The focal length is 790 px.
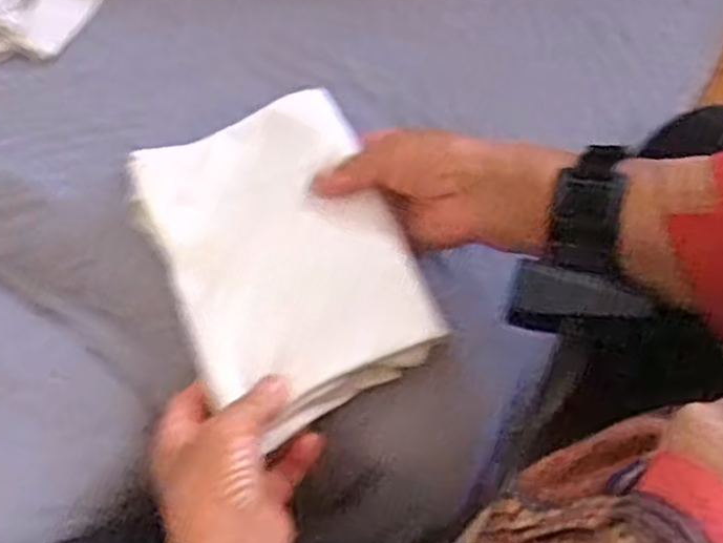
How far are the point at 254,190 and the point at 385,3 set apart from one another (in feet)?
0.775

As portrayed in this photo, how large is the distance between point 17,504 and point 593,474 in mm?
313

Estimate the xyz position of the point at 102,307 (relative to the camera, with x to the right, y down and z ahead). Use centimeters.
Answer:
(-16.7, 2.3, 49.5)

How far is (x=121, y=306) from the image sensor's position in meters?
0.491

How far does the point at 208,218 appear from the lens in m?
0.492

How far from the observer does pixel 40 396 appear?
1.522 ft

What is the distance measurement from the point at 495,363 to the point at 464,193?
0.098 metres

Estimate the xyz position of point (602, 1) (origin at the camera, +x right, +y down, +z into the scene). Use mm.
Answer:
(196, -221, 667)

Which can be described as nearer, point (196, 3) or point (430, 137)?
point (430, 137)

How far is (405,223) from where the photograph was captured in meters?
0.474

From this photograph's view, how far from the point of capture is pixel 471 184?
45.2 cm

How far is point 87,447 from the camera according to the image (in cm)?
45.8

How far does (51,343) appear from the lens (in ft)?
1.585

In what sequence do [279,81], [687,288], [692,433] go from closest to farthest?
1. [692,433]
2. [687,288]
3. [279,81]

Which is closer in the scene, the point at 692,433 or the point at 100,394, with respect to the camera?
the point at 692,433

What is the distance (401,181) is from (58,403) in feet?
0.807

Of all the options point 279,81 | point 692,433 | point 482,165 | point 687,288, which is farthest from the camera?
point 279,81

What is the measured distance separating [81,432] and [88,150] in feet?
0.651

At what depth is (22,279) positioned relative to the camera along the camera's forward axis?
51.1 centimetres

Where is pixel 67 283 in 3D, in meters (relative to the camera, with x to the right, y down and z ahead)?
(-0.194, 0.008, 0.504)

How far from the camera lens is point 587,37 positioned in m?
0.661

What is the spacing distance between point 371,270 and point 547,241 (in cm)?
10.1

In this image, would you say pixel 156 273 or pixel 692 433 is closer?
pixel 692 433
